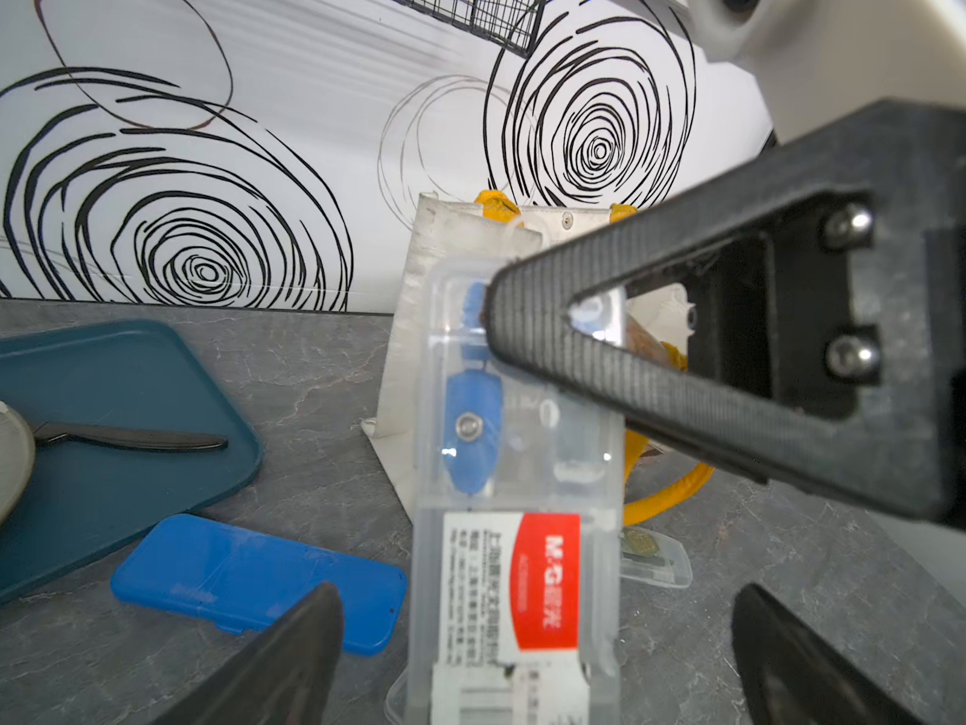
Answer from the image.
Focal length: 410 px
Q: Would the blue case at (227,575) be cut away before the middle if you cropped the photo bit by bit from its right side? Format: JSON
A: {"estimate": "no"}
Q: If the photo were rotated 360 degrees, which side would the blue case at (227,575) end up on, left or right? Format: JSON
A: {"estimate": "left"}
